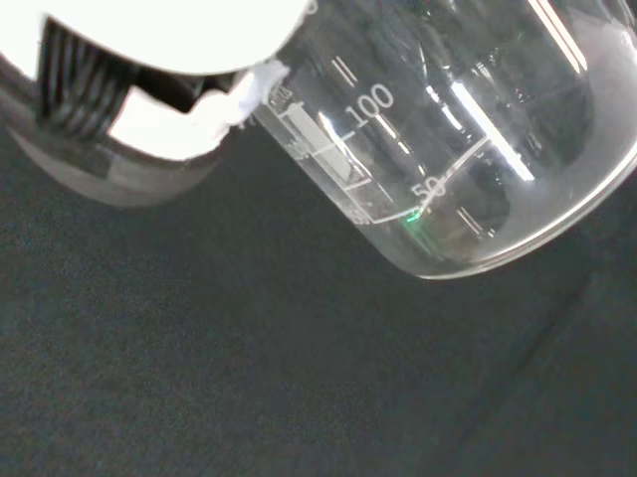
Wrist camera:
Find the depth of the surface at (237, 279).
Somewhere near 26.2 centimetres.

Distance from camera to the surface at (604, 333): does it exceed 57 centimetres?
no

Straight-line distance, the surface at (237, 279) to the surface at (299, 380)?
About 5.5 centimetres apart.

Out of the surface at (36, 343) and the surface at (299, 380), which one is the farther away?
The surface at (299, 380) sits farther back.

How far from the surface at (167, 407) is the surface at (17, 381)?
Estimated: 5.9 centimetres.

